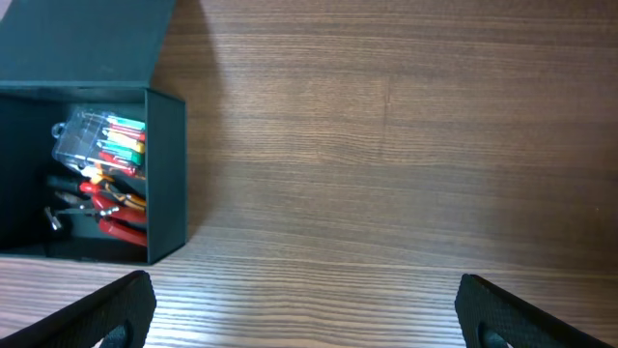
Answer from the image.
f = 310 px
[request] How much more forward travel do the fingers need to be level with the lid? In mm, please. A rough figure will do. Use a full sentence.
[reply] The axial distance from the jaws to the lid is 283 mm.
[request] How far to the left or right of where the gripper is pointing is the lid? In mm, please. A rough figure will do. Use a full sentence.
[reply] I need to move sideways to line up with the lid, and the move is 244 mm to the left.
[request] how far is the lid off the gripper line vertically in the hand cam
In mm, please. A rough figure will do. Use a full sentence.
[reply] The up/down move of the end effector in its own frame that lines it up with the lid is 60 mm up.
